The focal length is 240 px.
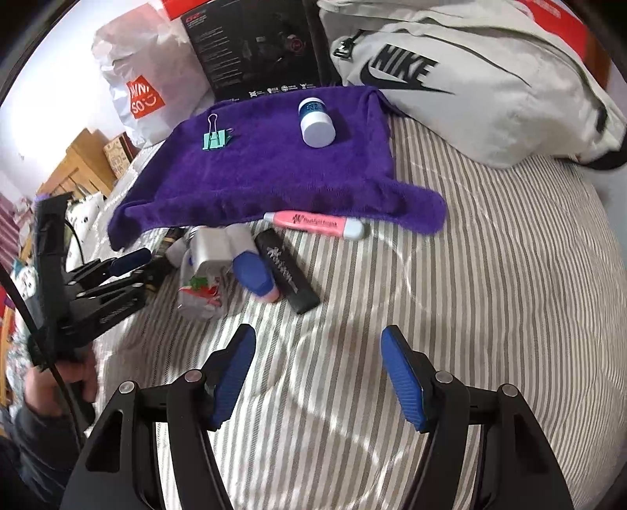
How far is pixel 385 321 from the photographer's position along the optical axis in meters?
0.160

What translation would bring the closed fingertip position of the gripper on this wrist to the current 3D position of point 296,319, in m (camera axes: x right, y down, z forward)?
(-0.017, 0.002, 0.043)

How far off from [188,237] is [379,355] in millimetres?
214

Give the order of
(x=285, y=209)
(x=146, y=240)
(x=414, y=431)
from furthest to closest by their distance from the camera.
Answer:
(x=146, y=240), (x=285, y=209), (x=414, y=431)

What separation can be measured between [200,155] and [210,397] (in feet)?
1.118

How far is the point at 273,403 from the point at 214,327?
7.8 cm

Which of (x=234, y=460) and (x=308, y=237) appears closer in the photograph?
(x=234, y=460)

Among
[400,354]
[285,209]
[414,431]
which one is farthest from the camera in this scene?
[285,209]

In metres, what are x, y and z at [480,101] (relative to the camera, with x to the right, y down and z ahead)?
(0.154, -0.157, 0.150)

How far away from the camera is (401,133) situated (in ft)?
0.827

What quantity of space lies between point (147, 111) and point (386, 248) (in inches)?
18.66

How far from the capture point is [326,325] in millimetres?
166

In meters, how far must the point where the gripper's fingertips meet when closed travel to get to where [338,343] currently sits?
0.036

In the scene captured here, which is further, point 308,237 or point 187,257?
point 308,237

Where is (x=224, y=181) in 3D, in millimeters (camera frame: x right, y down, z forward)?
(-109, -98, 254)

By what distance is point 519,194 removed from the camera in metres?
0.185

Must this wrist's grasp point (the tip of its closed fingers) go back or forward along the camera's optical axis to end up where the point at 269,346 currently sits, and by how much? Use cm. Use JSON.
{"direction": "forward", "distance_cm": 3.6}

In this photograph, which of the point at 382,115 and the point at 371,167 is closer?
the point at 371,167

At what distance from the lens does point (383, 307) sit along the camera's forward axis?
0.165 meters

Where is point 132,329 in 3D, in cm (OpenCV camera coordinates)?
(-19.7, 6.7, 19.2)

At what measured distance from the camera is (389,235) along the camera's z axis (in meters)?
0.189

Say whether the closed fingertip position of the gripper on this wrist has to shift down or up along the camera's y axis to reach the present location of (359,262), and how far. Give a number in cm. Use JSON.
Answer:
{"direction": "up", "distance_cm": 3.9}

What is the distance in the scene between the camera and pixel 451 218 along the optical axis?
187 mm

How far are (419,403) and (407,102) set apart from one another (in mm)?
298

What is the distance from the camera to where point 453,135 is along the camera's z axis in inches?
8.25

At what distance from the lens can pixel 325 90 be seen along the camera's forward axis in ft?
0.875

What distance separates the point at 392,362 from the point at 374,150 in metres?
0.176
